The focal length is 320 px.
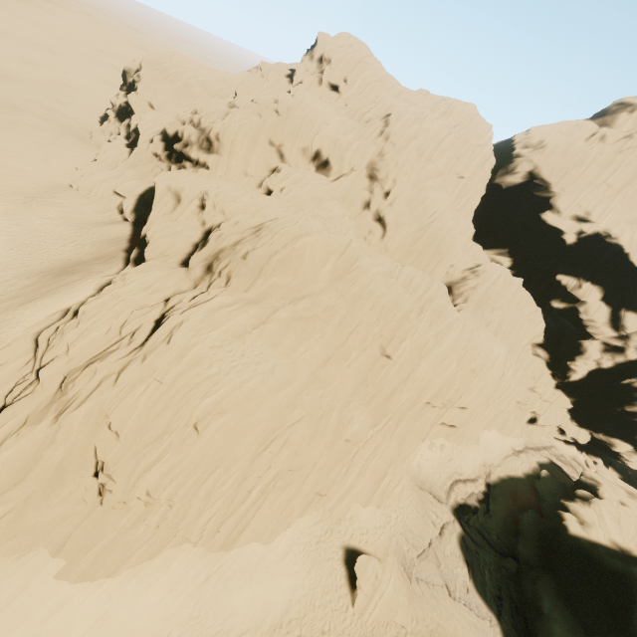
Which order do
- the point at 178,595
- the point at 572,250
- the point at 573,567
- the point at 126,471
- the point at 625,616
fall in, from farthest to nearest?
the point at 572,250 > the point at 573,567 > the point at 625,616 > the point at 178,595 > the point at 126,471

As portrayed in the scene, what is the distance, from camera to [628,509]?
2842 cm

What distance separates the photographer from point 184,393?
15.5 m

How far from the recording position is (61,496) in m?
15.8

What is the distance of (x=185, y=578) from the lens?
17906 millimetres

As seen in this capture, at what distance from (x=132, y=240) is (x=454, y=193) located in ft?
132

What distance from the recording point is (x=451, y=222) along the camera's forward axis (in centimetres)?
3734

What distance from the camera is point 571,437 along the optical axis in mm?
41406

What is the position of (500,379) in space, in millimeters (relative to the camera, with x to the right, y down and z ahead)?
(18063, 6087, 31672)

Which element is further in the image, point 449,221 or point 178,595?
point 449,221

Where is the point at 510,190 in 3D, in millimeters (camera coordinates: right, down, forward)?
(26676, -17807, 44344)

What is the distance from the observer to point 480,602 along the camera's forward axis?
23734mm

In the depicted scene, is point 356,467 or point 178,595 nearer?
point 178,595

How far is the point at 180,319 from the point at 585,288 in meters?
46.8

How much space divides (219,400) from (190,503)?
16.5 feet

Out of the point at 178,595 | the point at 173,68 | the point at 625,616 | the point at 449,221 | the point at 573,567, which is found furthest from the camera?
the point at 173,68

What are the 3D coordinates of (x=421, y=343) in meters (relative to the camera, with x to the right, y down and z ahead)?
(8.81, 2.17, 27.25)

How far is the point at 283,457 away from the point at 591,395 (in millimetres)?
42035

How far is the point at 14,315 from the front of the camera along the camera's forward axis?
22.3 meters

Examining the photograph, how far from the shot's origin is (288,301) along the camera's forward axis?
2133 cm

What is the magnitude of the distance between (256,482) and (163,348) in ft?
31.1

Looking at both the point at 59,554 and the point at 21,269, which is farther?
the point at 21,269

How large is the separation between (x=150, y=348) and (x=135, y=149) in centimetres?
3639
